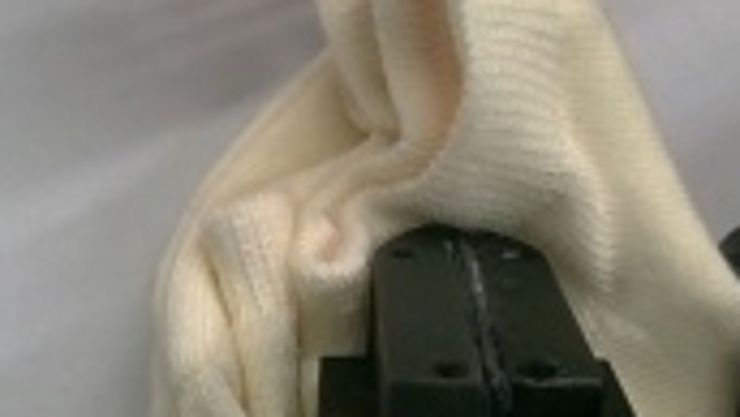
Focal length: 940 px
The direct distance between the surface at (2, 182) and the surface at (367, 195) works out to 5 centimetres.
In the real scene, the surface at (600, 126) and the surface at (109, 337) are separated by 6 centimetres, point to point.
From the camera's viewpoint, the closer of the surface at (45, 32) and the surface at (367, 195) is the surface at (367, 195).
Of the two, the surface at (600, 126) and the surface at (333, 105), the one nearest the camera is the surface at (600, 126).
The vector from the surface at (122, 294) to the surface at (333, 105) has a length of 3 centimetres.
